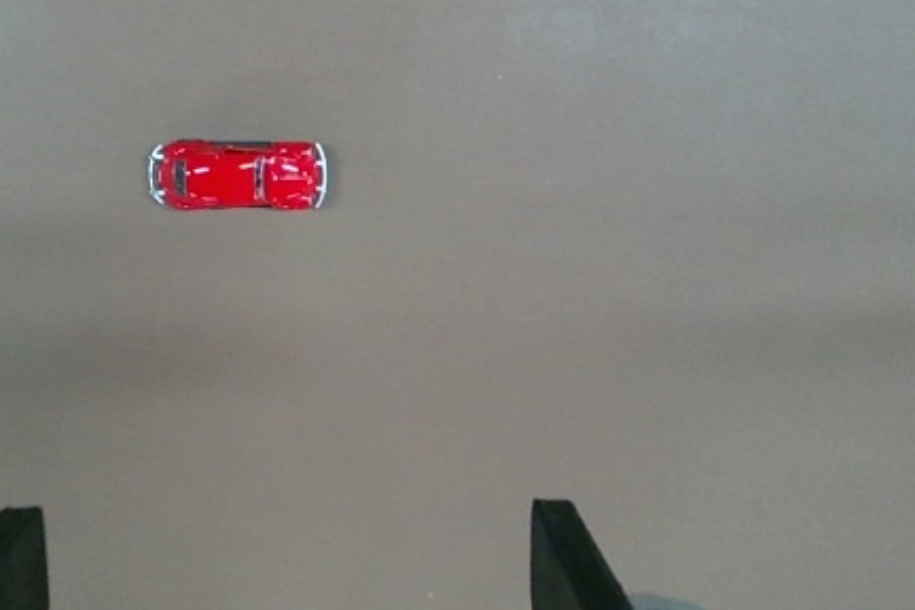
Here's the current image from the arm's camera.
**How far should the hand move laterally to line up with the toy at <238, 174> (millimeters)?**
60 left

**Along the tool's pointing axis, how far past the tip is the toy at <238, 174> (millimeters)? Number only.**
373

